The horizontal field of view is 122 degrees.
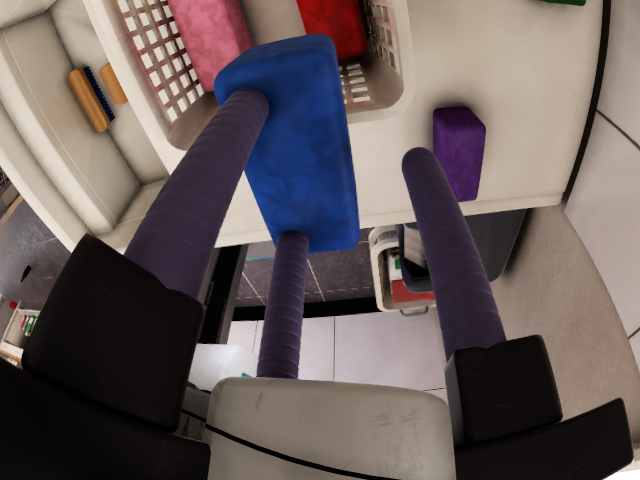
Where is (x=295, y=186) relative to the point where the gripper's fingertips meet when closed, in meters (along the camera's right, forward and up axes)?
(-0.012, -0.003, -0.010)

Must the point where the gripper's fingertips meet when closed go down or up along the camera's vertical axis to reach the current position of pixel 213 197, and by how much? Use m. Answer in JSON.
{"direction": "down", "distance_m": 0.025}

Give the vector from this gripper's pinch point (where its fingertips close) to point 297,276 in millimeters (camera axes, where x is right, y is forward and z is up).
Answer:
(-11, 0, -51)

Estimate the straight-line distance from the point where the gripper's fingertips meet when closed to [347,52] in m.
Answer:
0.155

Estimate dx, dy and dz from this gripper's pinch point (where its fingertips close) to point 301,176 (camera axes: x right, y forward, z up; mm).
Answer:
(-9, -7, -7)

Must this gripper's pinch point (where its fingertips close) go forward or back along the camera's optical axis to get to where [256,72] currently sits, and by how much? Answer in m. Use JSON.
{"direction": "back", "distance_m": 0.040}

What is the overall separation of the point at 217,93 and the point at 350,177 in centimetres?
6.9

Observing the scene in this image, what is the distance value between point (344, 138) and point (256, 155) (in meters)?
0.038

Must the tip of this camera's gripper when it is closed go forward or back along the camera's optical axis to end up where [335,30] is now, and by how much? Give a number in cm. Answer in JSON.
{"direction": "forward", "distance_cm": 7.1}

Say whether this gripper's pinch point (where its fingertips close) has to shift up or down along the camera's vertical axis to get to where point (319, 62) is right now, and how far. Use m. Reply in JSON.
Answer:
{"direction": "up", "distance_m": 0.029}

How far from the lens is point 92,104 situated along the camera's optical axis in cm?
48.6

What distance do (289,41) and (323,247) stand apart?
108 mm

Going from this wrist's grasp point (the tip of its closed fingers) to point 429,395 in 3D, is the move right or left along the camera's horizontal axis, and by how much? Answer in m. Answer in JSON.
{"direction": "right", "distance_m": 0.019}

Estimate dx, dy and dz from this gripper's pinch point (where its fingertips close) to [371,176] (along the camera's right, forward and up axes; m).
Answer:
(0.069, 0.260, 0.052)

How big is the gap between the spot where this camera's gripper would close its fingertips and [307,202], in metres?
0.019

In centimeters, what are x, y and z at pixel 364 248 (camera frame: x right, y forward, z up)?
(25.0, 167.2, -4.8)

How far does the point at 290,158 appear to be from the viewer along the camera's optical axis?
123 millimetres

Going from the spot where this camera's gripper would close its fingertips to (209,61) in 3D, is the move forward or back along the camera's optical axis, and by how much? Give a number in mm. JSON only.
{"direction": "forward", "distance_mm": 90}

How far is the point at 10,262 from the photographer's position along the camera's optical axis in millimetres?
2092

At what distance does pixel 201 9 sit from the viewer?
18.9 centimetres
